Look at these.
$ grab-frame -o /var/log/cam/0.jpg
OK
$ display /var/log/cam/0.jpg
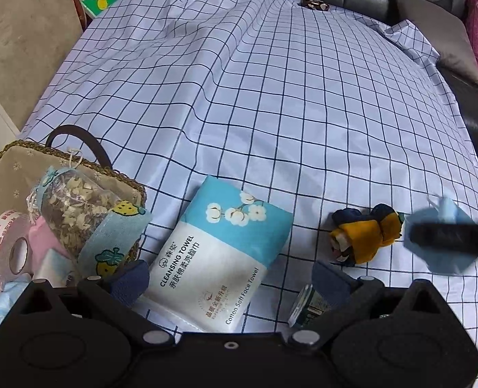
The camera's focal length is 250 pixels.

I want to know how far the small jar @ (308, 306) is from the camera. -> It's roughly 22.2 centimeters from the lens.
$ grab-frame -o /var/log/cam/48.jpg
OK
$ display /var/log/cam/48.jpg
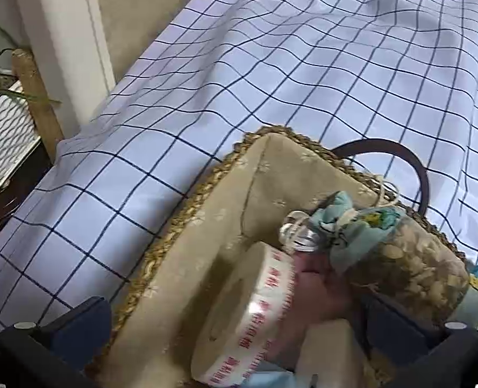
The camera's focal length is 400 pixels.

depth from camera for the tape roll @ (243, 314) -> Depth: 18.5 centimeters.
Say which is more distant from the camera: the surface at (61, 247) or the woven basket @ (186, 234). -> The surface at (61, 247).
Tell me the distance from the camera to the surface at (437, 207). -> Close to 33.2 centimeters.
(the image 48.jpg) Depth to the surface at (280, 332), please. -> Maybe 23.6 centimeters.
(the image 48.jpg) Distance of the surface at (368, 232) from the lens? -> Roughly 22.2 centimeters from the viewpoint.
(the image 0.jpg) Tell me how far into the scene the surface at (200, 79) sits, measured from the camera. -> Maybe 34.0 centimeters.
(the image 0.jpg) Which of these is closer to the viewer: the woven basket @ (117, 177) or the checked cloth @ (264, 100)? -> The woven basket, it seems.
